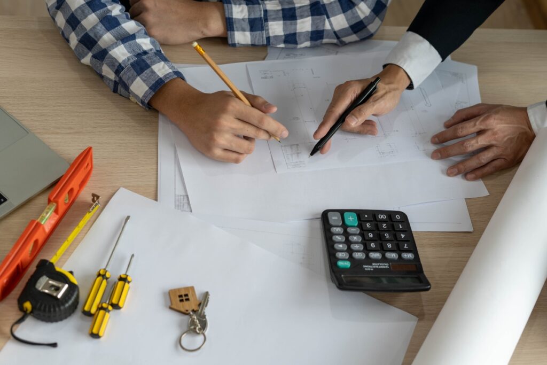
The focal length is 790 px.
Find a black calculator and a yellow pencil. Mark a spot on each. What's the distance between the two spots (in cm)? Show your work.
Black calculator: at (372, 250), depth ≈ 95.4 cm
Yellow pencil: at (224, 77), depth ≈ 101.2 cm
Gap in the image plane ≈ 28.4 cm
Depth gap = 101.2 - 95.4 = 5.8 cm
Straight-line distance = sqrt(gap in the image plane^2 + depth gap^2) = sqrt(28.4^2 + 5.8^2) = 29.0 cm
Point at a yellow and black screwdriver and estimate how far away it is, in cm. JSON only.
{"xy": [100, 282], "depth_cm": 88.9}
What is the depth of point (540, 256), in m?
0.896
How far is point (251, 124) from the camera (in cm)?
103.6
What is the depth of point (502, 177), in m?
1.075
